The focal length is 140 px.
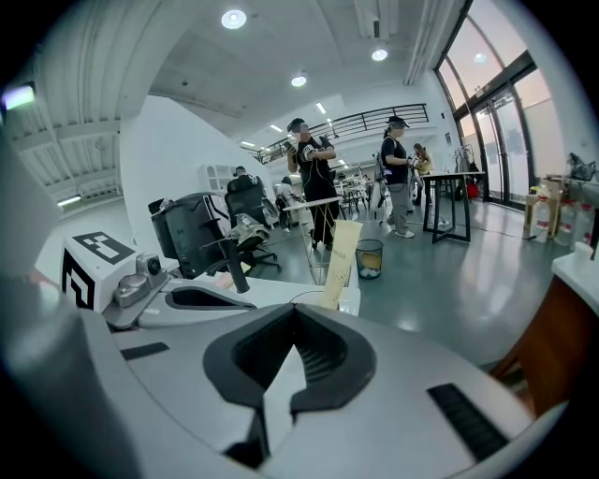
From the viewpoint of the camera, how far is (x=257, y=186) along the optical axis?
5.333ft

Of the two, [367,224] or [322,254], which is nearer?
[322,254]

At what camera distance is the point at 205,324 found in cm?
6.6

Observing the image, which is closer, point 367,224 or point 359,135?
point 367,224

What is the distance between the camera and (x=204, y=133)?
2506 millimetres

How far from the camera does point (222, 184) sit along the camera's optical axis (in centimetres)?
289.0

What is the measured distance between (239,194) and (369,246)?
1.56 metres

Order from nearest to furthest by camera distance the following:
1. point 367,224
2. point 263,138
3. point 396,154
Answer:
point 396,154, point 367,224, point 263,138

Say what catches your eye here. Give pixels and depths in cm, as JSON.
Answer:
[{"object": "carton", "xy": [340, 263], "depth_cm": 16.9}]

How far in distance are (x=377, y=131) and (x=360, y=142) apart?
78.4cm

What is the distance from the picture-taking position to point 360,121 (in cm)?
434.9

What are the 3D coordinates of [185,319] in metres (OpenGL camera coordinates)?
(-0.098, -0.072, -0.094)

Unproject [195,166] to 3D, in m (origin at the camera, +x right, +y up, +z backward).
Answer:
(-2.080, 1.440, -2.334)

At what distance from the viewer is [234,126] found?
4.83 m

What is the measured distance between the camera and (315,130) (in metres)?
5.36

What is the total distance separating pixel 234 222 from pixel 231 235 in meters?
0.24

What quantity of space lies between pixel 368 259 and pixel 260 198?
1322mm

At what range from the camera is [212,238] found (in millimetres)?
1478
